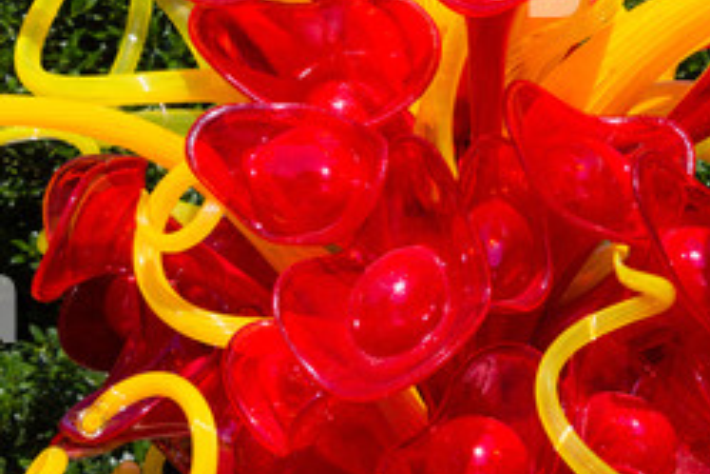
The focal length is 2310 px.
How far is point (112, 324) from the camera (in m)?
2.92
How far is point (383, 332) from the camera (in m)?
2.44
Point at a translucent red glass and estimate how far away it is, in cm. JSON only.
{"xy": [392, 286], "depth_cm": 246.9}
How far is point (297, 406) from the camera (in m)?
2.52
